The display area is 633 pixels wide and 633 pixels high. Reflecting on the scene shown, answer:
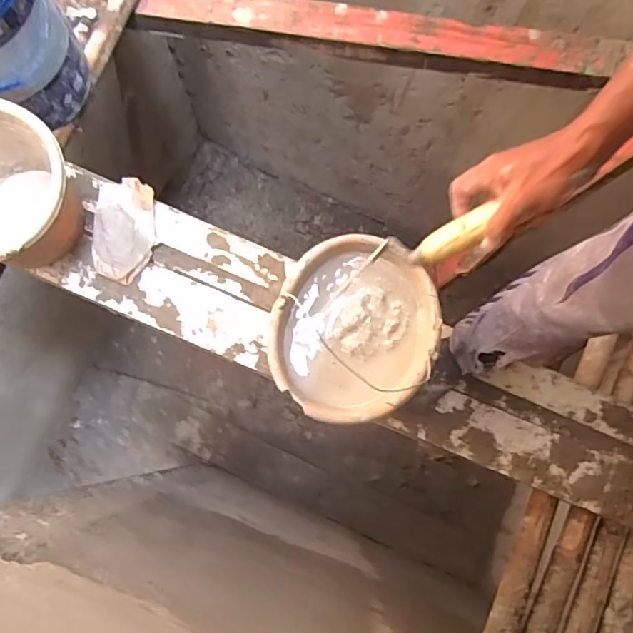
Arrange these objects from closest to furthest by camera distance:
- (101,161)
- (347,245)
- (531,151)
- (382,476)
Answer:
(531,151), (347,245), (101,161), (382,476)

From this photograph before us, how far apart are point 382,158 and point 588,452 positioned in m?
1.39

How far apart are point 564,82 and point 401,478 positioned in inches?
67.80

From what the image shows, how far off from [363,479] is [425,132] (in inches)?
56.10

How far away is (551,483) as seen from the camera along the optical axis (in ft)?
3.02

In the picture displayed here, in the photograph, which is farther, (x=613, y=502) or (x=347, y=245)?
(x=613, y=502)

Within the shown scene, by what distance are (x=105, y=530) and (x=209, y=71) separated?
163.0 cm

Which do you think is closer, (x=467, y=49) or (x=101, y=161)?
(x=467, y=49)

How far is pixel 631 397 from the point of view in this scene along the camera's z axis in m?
0.99

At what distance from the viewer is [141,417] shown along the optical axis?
7.445ft

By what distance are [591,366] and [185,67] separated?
5.782 feet

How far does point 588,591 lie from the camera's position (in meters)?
0.93

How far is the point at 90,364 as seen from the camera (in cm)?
226.9

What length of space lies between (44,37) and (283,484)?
181.5 centimetres

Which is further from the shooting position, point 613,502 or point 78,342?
point 78,342

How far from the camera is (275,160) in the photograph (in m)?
2.43

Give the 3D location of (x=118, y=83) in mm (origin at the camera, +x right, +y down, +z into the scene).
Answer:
(-685, -806, 1929)

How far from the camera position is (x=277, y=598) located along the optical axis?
39.70 inches

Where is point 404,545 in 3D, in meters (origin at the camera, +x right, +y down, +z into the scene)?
(0.356, 0.930, 2.149)

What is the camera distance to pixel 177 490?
60.19 inches

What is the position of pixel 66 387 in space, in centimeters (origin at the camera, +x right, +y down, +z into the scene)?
(-98.0, 28.5, 213.8)

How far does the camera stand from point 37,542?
0.80 metres

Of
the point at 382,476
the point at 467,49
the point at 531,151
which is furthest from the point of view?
the point at 382,476
